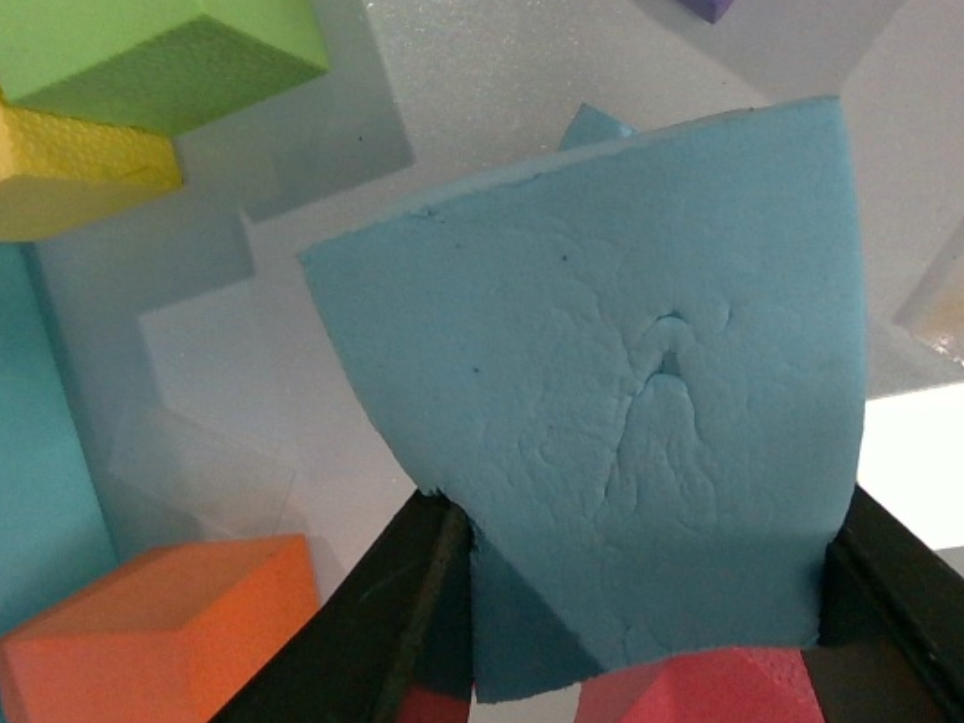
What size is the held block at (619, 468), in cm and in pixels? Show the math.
Physical size ≈ 6.0 cm
Edges: (565, 152), (653, 659)
Apparent size = √((653 − 565)² + (659 − 152)²) = 515 px
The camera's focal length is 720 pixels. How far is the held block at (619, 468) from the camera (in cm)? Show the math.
Distance = focal length × physical size ÷ apparent size = 720 × 6.0 ÷ 515 = 8.4 cm
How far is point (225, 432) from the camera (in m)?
0.248
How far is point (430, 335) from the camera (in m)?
0.081
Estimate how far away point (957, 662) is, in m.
0.061
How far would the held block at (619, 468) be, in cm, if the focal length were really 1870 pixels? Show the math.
Distance = focal length × physical size ÷ apparent size = 1870 × 6.0 ÷ 515 = 21.8 cm
